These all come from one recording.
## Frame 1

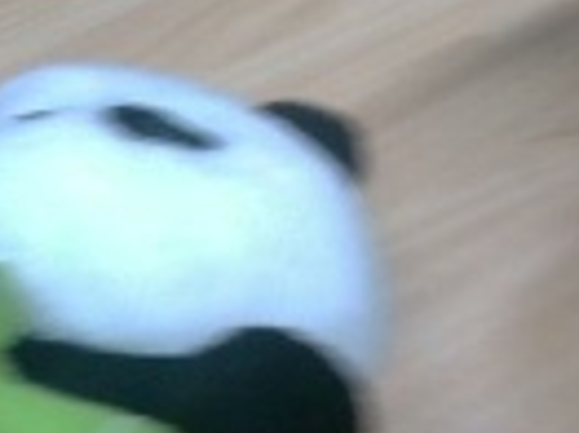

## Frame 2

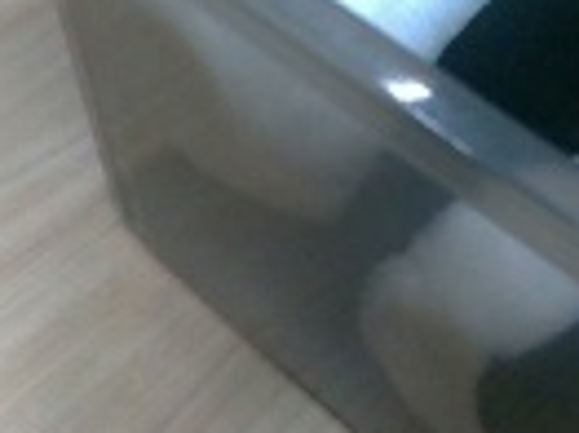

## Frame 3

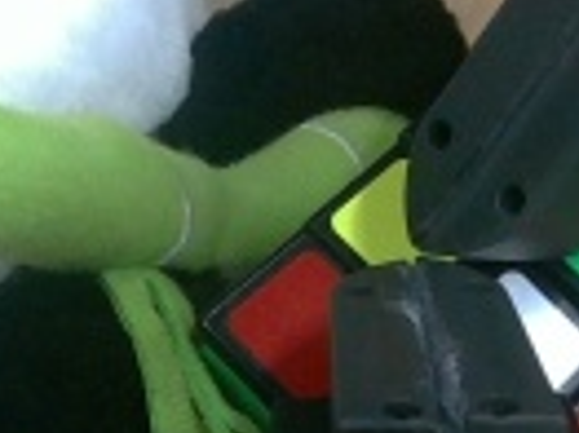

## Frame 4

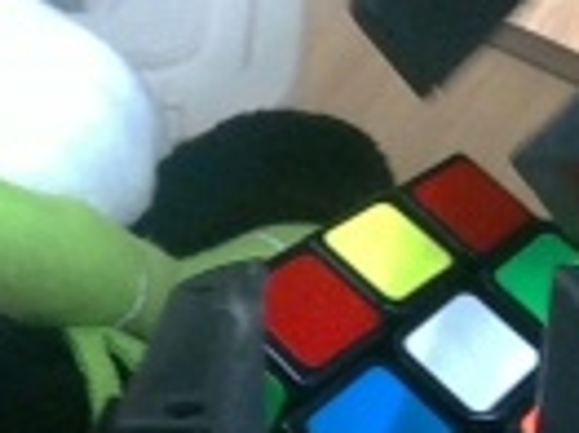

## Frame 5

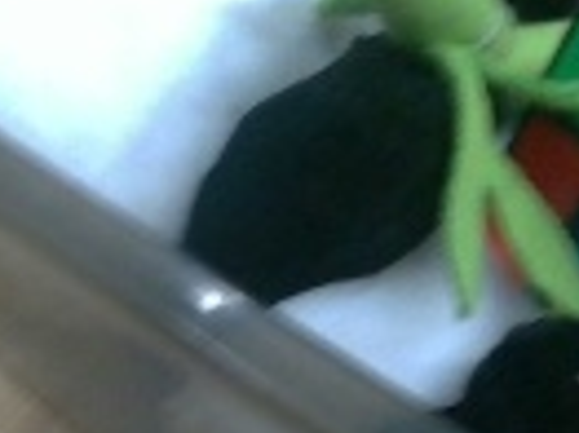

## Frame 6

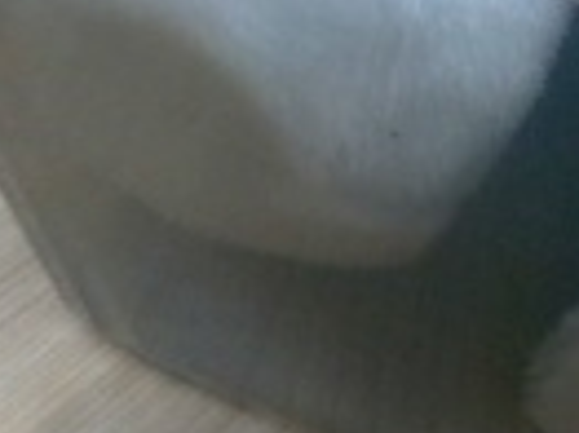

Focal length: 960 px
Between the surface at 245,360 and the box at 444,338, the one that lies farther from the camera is the surface at 245,360.
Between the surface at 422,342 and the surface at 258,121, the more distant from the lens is the surface at 422,342.
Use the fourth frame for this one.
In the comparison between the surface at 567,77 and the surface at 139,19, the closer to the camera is the surface at 567,77.
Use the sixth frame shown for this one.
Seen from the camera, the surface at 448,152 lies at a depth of 103 mm.
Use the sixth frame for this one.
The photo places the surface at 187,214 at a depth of 147 mm.
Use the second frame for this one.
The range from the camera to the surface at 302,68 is 141 mm.
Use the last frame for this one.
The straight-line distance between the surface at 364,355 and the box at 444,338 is 21 mm.
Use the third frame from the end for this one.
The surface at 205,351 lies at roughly 83 mm from the camera.
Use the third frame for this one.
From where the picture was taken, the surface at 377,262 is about 99 mm away.
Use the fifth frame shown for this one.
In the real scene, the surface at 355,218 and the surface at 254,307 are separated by 36 mm, point to point.
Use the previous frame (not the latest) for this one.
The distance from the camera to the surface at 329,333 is 151 mm.
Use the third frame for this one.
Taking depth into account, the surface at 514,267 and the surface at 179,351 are 37 mm apart.
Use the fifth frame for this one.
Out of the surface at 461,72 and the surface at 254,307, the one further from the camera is the surface at 461,72.
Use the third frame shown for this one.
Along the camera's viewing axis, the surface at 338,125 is 144 mm out.
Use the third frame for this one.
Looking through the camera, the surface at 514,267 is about 102 mm away.
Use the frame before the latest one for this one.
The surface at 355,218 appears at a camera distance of 148 mm.
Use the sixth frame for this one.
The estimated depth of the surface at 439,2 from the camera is 91 mm.
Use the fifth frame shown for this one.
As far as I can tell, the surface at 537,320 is 138 mm from the camera.
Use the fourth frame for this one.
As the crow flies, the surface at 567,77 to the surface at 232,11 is 71 mm.
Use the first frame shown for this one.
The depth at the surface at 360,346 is 214 mm.
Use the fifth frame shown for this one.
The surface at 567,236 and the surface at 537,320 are 21 mm apart.
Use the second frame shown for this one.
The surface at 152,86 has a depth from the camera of 203 mm.
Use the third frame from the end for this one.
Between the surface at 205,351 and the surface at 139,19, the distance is 148 mm.
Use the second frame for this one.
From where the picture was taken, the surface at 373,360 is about 204 mm away.
